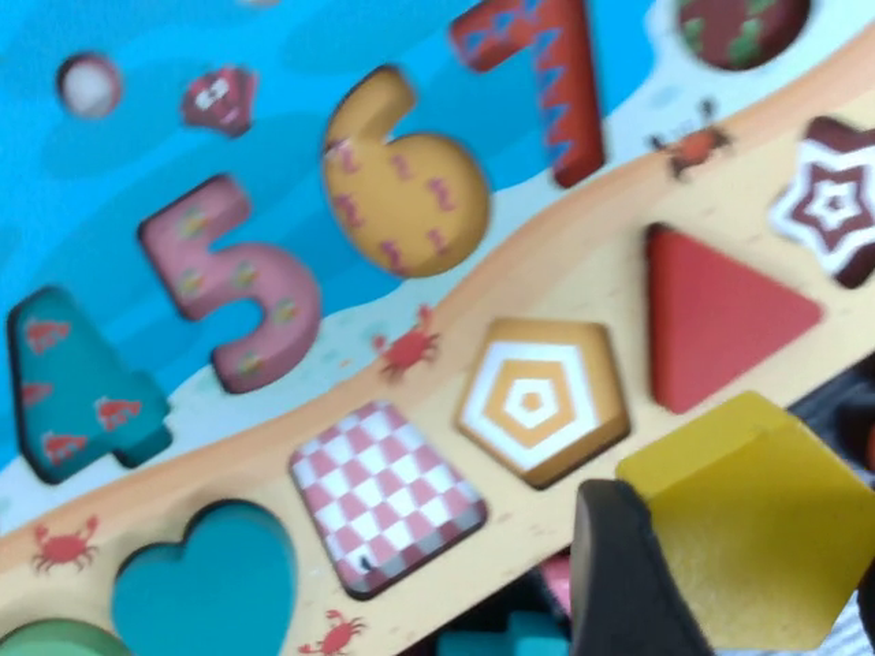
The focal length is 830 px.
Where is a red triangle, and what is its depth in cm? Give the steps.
Pixel: (718, 319)
Opposite edges: (668, 407), (740, 262)
Size in the image = sqrt((740 - 668)^2 + (407 - 262)^2) = 162 px
Physical size ≈ 3.4 cm
Depth = focal length * physical size / size in the image = 830 * 3.4 / 162 = 17.4 cm
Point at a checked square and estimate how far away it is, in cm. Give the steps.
Pixel: (386, 496)
Opposite edges: (335, 425), (425, 562)
Size in the image = sqrt((425 - 335)^2 + (562 - 425)^2) = 164 px
Physical size ≈ 3.6 cm
Depth = focal length * physical size / size in the image = 830 * 3.6 / 164 = 18.2 cm
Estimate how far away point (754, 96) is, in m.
0.176
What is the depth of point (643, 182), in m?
0.173
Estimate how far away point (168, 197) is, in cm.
16.8
